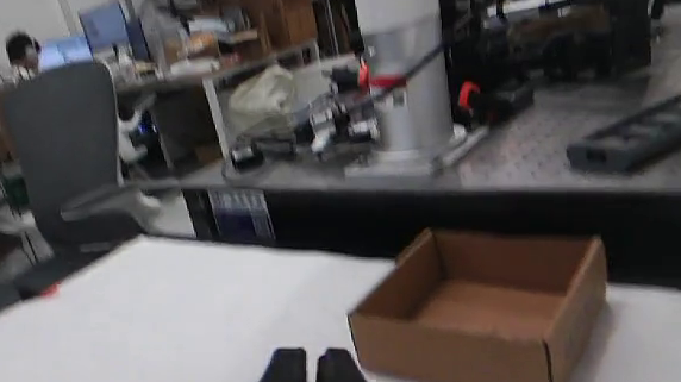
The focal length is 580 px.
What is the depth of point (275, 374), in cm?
10.4
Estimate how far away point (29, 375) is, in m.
0.684
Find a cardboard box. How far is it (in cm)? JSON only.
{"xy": [479, 313], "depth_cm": 52.1}
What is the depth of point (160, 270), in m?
0.941
